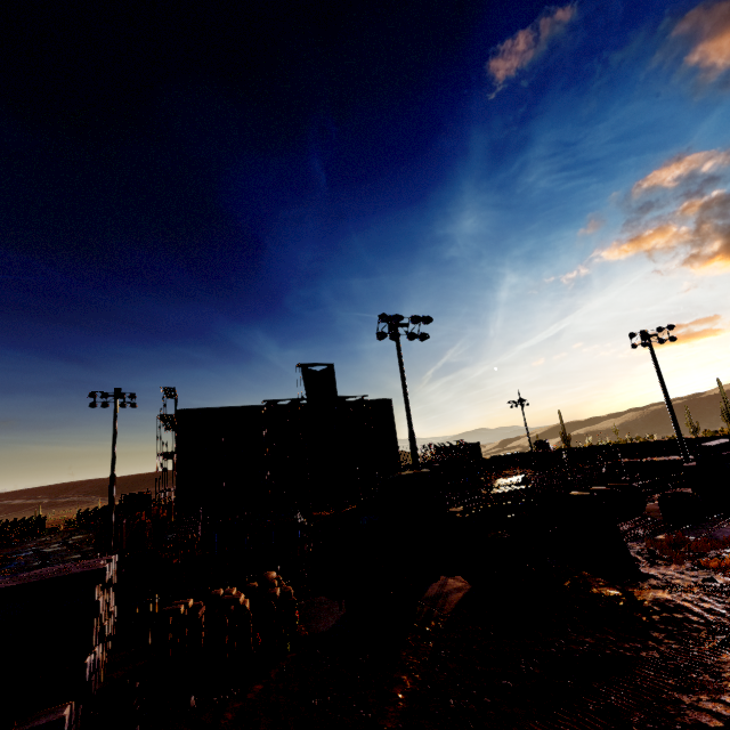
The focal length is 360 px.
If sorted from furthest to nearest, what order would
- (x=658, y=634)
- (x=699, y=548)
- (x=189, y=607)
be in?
(x=699, y=548) > (x=189, y=607) > (x=658, y=634)

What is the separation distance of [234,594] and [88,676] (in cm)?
344

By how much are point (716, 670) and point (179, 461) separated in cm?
3728

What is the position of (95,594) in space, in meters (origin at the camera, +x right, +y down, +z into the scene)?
(-6.82, 5.81, 9.23)

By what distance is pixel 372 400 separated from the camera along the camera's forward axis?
45.1 meters

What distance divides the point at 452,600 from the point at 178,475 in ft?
101

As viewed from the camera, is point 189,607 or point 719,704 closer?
point 719,704

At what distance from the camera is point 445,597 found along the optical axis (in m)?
12.5

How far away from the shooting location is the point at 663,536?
16.1 metres

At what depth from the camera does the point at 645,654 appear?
26.5 ft

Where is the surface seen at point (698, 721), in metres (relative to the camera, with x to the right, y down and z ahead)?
(5.47, 5.85, 5.99)

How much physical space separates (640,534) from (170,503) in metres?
59.9

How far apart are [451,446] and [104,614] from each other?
49251mm

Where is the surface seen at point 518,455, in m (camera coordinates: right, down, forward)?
(26.72, 15.79, 63.56)

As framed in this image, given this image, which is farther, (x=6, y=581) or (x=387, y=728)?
(x=6, y=581)

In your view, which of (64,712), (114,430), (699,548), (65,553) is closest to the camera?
(64,712)

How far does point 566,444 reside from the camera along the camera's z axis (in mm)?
71500

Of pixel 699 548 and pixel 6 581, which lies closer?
pixel 6 581

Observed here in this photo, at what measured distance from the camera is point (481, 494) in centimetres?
1725

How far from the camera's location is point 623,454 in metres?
54.5

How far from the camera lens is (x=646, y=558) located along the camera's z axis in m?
13.8

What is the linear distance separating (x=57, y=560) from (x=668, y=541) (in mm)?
39981

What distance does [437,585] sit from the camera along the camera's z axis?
1358 centimetres
